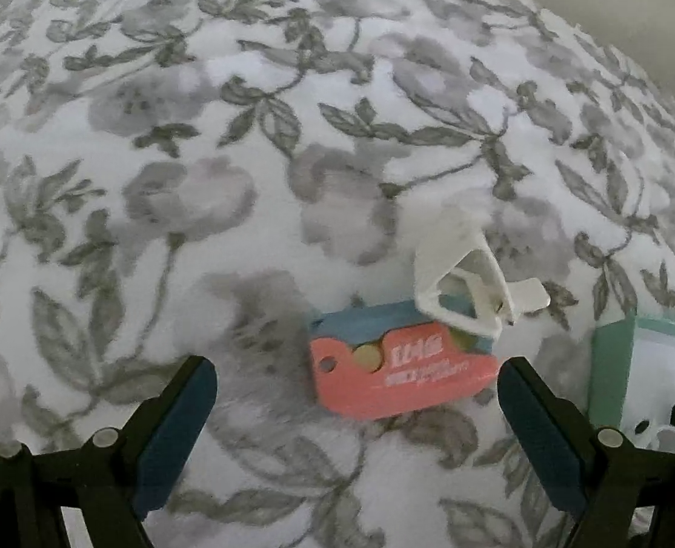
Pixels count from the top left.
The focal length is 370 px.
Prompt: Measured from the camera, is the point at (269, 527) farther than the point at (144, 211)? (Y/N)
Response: N

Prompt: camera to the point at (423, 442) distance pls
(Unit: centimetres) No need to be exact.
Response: approximately 14 centimeters

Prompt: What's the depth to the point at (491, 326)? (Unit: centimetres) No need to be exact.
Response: approximately 13 centimeters

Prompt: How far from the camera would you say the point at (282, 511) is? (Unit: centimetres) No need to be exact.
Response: approximately 13 centimeters

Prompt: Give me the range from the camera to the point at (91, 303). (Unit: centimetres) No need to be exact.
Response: approximately 14 centimeters

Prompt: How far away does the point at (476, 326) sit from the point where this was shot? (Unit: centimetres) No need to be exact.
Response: approximately 13 centimeters

